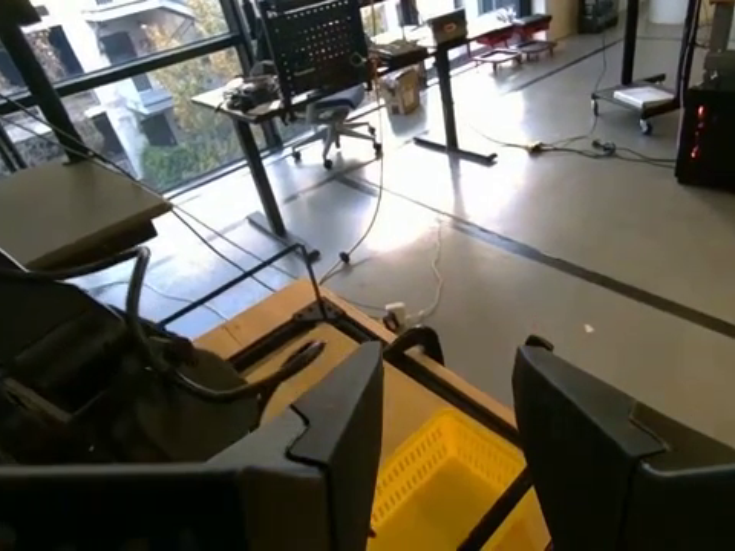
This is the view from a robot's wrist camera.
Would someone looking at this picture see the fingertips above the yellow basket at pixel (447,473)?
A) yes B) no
A) yes
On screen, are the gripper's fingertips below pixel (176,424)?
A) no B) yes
A) no
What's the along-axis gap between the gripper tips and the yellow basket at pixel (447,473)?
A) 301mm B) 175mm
A) 301mm
